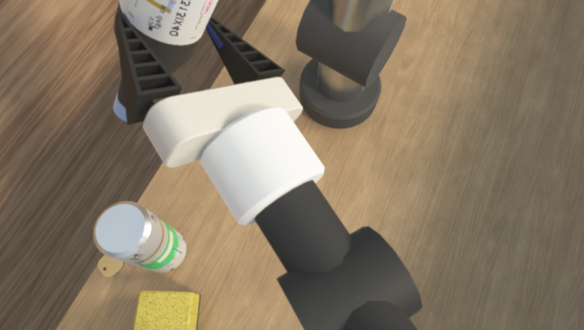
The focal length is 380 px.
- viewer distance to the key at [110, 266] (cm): 46
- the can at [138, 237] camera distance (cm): 34
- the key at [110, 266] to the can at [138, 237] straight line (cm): 15
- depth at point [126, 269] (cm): 46
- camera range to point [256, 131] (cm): 22
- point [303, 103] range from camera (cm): 53
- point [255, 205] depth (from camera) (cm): 22
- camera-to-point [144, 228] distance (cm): 35
